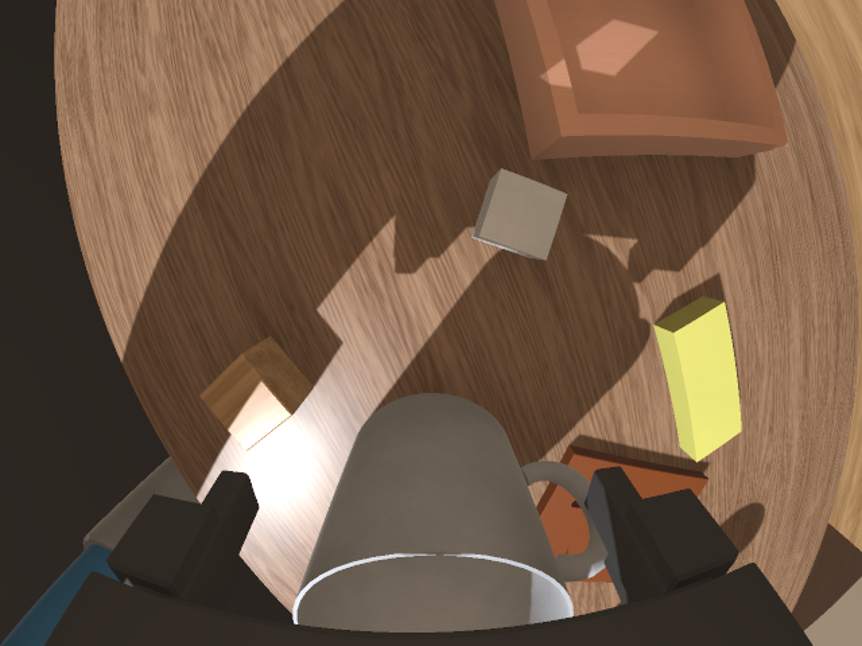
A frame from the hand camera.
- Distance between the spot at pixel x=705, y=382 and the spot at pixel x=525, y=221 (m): 0.132
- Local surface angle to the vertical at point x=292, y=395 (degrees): 0
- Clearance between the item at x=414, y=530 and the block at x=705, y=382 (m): 0.073
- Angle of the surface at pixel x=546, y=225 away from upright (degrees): 90
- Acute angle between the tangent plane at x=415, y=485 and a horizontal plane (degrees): 90
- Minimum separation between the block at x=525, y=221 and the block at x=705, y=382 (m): 0.079
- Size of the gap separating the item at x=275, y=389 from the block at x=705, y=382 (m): 0.178
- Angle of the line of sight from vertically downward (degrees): 12
